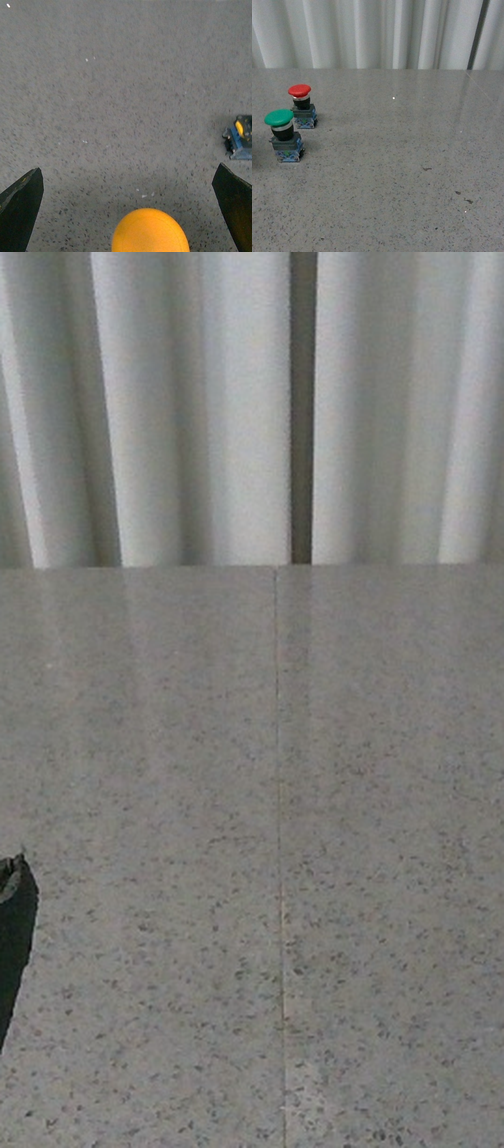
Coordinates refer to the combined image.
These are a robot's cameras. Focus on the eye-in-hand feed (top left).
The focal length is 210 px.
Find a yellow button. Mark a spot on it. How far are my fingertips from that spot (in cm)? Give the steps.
Where the fingertips would meet: pixel (124, 173), depth ≈ 10.2 cm
Yellow button: pixel (150, 231), depth ≈ 10.3 cm
Forward = object depth − fingertip depth = 10.3 − 10.2 = 0.1 cm
Right of the fingertips ≈ 1.3 cm
Down from the fingertips ≈ 2.9 cm
Straight-line distance = √(forward² + right² + down²) = √(0.1² + 1.3² + 2.9²) = 3.2 cm
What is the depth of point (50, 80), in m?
0.275
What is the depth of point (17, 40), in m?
0.329
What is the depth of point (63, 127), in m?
0.231
